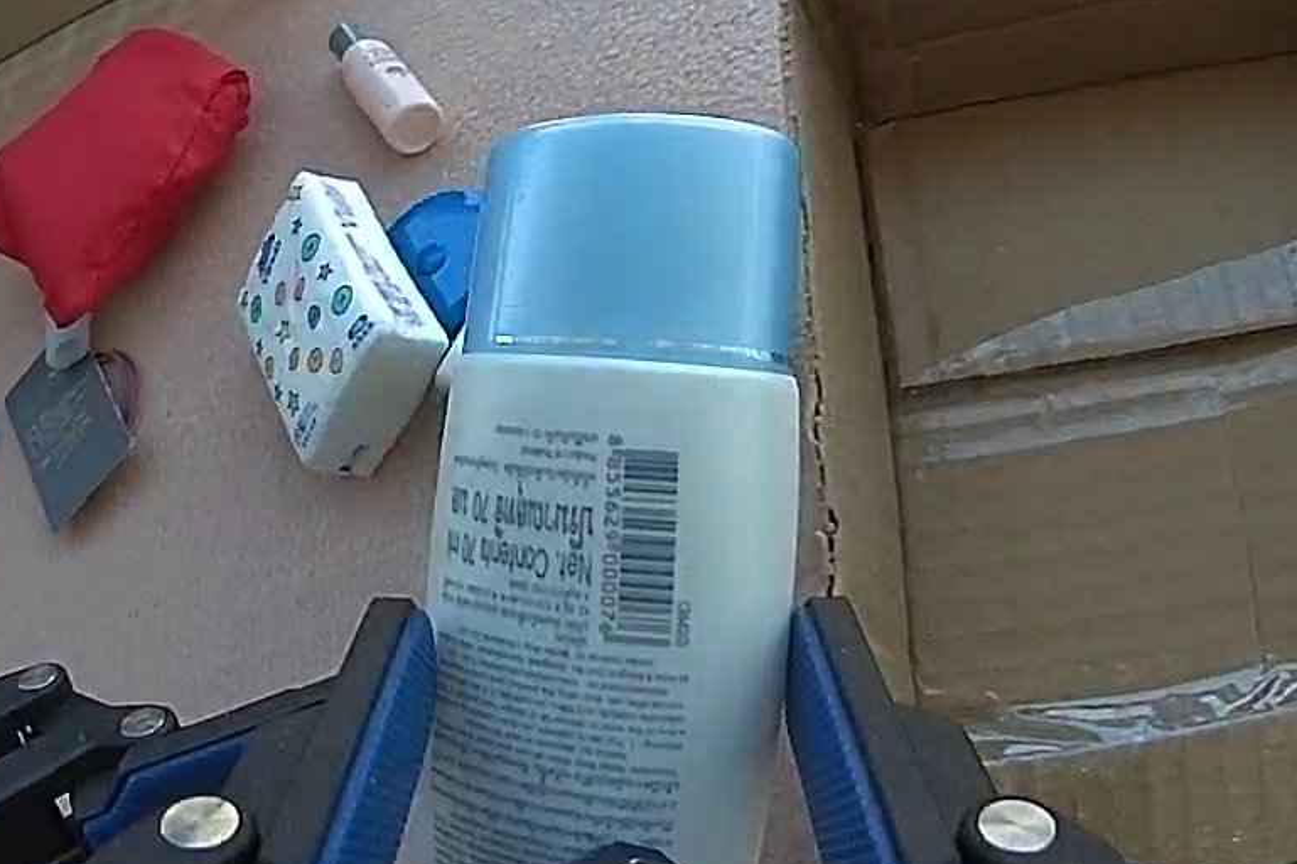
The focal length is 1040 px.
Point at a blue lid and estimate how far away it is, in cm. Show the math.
Pixel: (631, 233)
Endpoints: (479, 229), (799, 246)
Size in the image = √((799 − 479)² + (246 − 229)²) = 320 px
Actual size ≈ 3.9 cm
Distance from the camera = focal length × actual size / size in the image = 1040 × 3.9 / 320 = 12.7 cm
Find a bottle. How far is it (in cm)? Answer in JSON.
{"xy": [613, 523], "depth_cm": 11.1}
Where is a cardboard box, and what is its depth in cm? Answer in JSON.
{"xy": [1269, 463], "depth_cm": 19.3}
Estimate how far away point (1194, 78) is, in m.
0.233
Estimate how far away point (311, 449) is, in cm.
27.5
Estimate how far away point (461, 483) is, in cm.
12.2
